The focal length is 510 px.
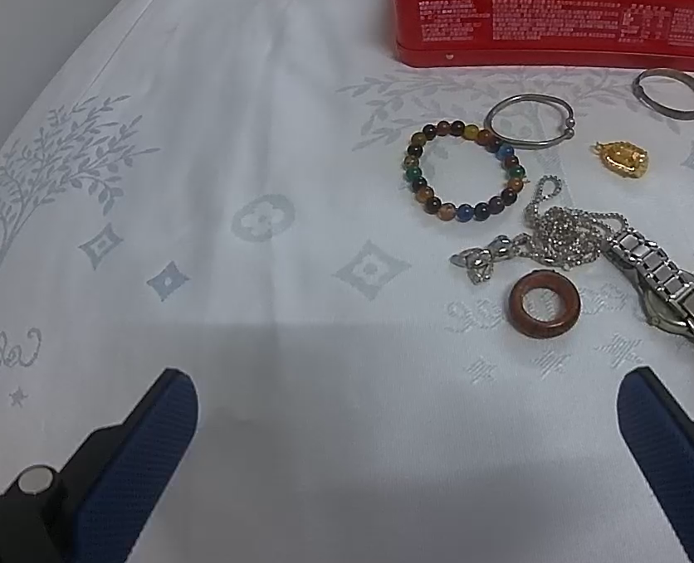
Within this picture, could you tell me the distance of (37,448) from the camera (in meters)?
0.207

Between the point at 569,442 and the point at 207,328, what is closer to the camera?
the point at 569,442

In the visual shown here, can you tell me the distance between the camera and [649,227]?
0.207 metres

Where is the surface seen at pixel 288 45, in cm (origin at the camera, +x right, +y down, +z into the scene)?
(-4.8, -17.7, 35.6)

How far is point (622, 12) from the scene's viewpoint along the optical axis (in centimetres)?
24.4

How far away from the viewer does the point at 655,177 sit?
22.2cm

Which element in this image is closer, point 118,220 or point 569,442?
point 569,442

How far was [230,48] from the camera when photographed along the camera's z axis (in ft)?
1.220

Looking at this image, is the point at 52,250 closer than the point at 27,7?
Yes

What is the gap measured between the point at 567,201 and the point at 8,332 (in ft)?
1.031

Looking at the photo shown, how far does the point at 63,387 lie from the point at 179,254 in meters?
0.094

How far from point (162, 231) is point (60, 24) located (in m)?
1.205

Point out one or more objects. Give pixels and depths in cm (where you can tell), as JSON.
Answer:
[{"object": "multicolour bead bracelet", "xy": [464, 182]}, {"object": "brown wooden ring", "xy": [544, 304]}, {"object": "silver bangle", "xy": [528, 119]}, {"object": "gold charm", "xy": [623, 159], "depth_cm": 22.7}, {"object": "silver chain", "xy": [559, 230]}, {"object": "metal ring bangle", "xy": [672, 93]}]

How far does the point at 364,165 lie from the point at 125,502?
0.216 m

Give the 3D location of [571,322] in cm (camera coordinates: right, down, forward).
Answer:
(8.8, 1.8, 18.8)

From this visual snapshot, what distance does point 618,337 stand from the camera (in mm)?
183

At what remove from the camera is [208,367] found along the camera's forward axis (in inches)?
8.48

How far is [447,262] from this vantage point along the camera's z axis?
0.723 feet
